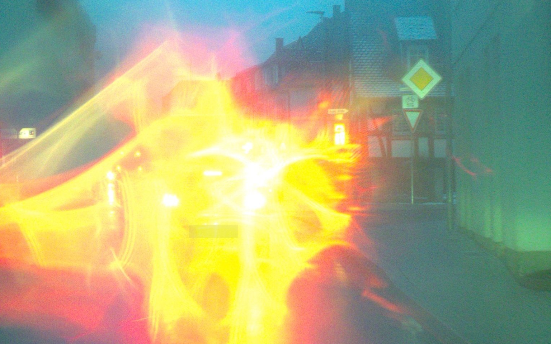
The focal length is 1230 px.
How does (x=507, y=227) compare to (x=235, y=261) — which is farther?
(x=235, y=261)

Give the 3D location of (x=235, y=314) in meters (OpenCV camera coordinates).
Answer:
(-0.57, 2.04, 17.63)

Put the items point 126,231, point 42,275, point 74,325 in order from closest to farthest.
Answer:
point 74,325 < point 126,231 < point 42,275

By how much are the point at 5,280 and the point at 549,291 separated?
43.8m

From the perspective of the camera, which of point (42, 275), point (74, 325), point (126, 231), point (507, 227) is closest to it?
point (74, 325)

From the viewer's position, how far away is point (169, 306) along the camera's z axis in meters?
17.6

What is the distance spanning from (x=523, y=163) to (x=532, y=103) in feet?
2.26

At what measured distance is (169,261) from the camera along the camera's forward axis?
17548 millimetres

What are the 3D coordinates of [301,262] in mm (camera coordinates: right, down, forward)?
(365, 1285, 17531)

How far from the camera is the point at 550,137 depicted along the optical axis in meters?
13.9

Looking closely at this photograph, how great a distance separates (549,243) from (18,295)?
4300 cm

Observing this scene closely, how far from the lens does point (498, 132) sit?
679 inches

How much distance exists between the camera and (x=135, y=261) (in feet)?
57.9

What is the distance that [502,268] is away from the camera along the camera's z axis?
49.5 ft

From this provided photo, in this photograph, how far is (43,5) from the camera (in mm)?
54132

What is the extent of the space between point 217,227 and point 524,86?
548 centimetres

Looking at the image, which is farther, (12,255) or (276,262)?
(12,255)

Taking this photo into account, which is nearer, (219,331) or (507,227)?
(507,227)

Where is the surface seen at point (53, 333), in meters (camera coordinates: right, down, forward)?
(-1.93, 1.40, 10.71)

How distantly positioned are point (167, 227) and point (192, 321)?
1.40 m

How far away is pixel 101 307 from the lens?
12497mm

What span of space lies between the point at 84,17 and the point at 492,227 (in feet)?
180

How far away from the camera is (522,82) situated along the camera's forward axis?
1395 centimetres
